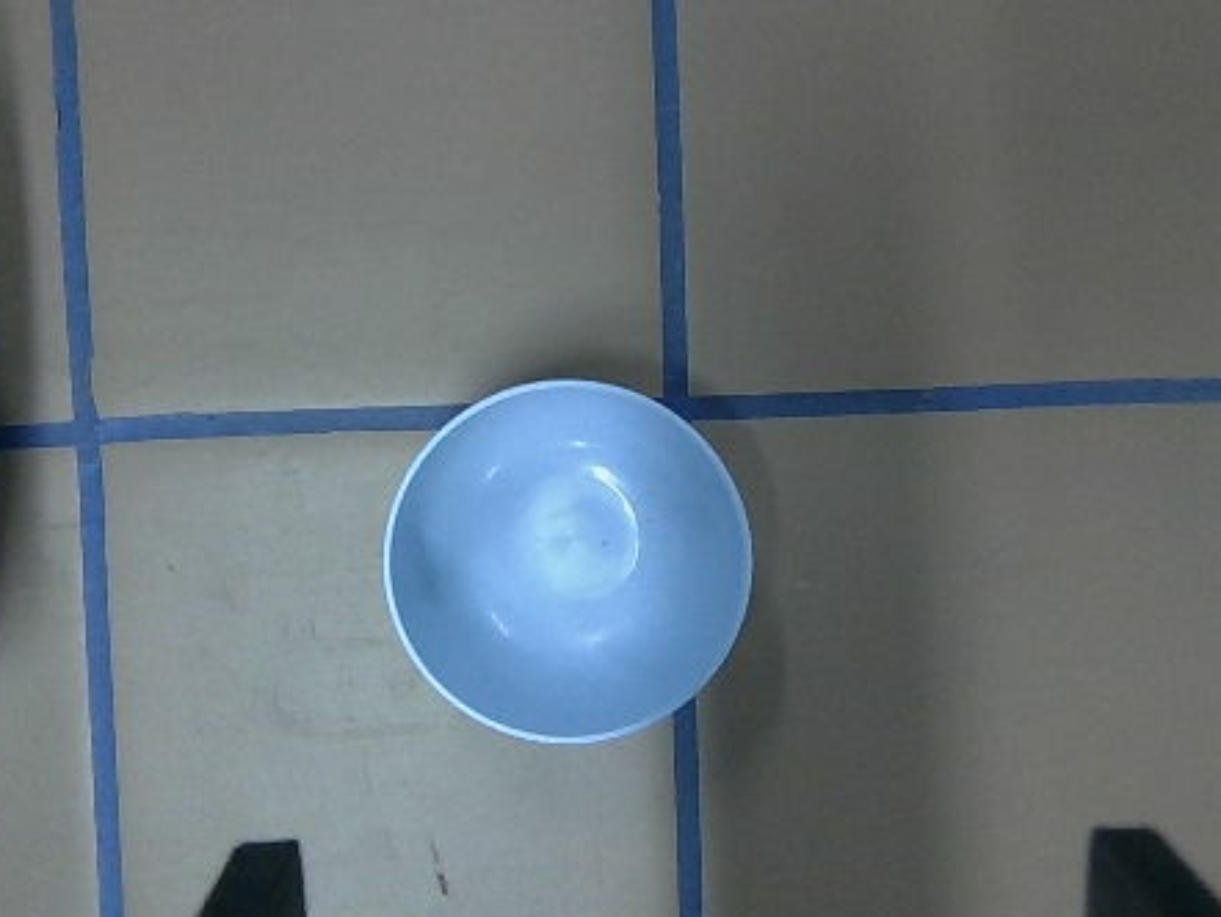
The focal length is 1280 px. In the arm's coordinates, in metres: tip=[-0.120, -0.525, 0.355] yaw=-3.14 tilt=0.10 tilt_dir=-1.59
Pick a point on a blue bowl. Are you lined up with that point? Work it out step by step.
Blue bowl: at (564, 542)
Going straight down, the gripper lands at: (624, 530)
Error right in the picture ≈ -0.024 m
Error up in the picture ≈ -0.005 m
Picture right, in the arm's axes = (cos(yaw), sin(yaw)) = (cos(-3.14), sin(-3.14)) = (-1.000, -0.002)
Picture up, in the arm's axes = (-sin(yaw), cos(yaw)) = (0.002, -1.000)
Move = error right · picture right + error up · picture up = -0.024 · (-1.000, -0.002) + (-0.005) · (0.002, -1.000) = (0.024, 0.005) m
New position = tip + move = (-0.120, -0.525) + (0.024, 0.005) = (-0.096, -0.520) m
Distance to move = √(0.024² + 0.005²) = 0.025 m
Lined up (within 0.02 m)? 0.025 ≥ 0.02, so no
